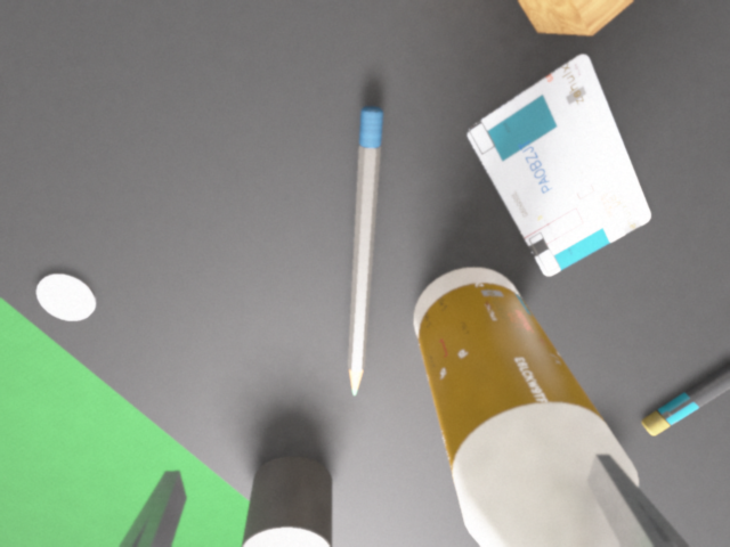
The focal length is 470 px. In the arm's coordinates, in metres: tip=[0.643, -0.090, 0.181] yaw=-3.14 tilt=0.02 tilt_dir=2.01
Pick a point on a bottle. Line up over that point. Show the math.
Bottle: at (511, 417)
Where the gripper would land: (366, 273)
Gap right in the picture ≈ 0.040 m
Gap up in the picture ≈ -0.006 m
Picture right, in the arm's axes = (cos(yaw), sin(yaw)) = (cos(-3.14), sin(-3.14)) = (-1.000, -0.002)
Picture up, in the arm's axes = (-sin(yaw), cos(yaw)) = (0.002, -1.000)
Move = gap right × picture right + gap up × picture up = 0.040 × (-1.000, -0.002) + (-0.006) × (0.002, -1.000) = (-0.040, 0.006) m
New position = tip + move = (0.643, -0.090) + (-0.040, 0.006) = (0.603, -0.084) m
Length of the move = √((-0.040)² + 0.006²) = 0.040 m
Lined up before the move (within 0.02 m)? 0.040 ≥ 0.02, so no
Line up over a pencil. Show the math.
Pencil: at (364, 237)
Where the gripper would land: (366, 273)
Gap right in the picture ≈ -0.001 m
Gap up in the picture ≈ 0.017 m
Picture right, in the arm's axes = (cos(yaw), sin(yaw)) = (cos(-3.14), sin(-3.14)) = (-1.000, -0.002)
Picture up, in the arm's axes = (-sin(yaw), cos(yaw)) = (0.002, -1.000)
Move = gap right × picture right + gap up × picture up = -0.001 × (-1.000, -0.002) + 0.017 × (0.002, -1.000) = (0.001, -0.017) m
New position = tip + move = (0.643, -0.090) + (0.001, -0.017) = (0.644, -0.107) m
Length of the move = √(0.001² + (-0.017)²) = 0.017 m
Lined up before the move (within 0.02 m)? 0.017 < 0.02, so yes
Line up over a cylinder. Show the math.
Cylinder: at (290, 505)
Where the gripper would land: (366, 273)
Gap right in the picture ≈ -0.042 m
Gap up in the picture ≈ -0.129 m
Picture right, in the arm's axes = (cos(yaw), sin(yaw)) = (cos(-3.14), sin(-3.14)) = (-1.000, -0.002)
Picture up, in the arm's axes = (-sin(yaw), cos(yaw)) = (0.002, -1.000)
Move = gap right × picture right + gap up × picture up = -0.042 × (-1.000, -0.002) + (-0.129) × (0.002, -1.000) = (0.042, 0.129) m
New position = tip + move = (0.643, -0.090) + (0.042, 0.129) = (0.685, 0.039) m
Length of the move = √(0.042² + 0.129²) = 0.136 m
Lined up before the move (within 0.02 m)? 0.136 ≥ 0.02, so no
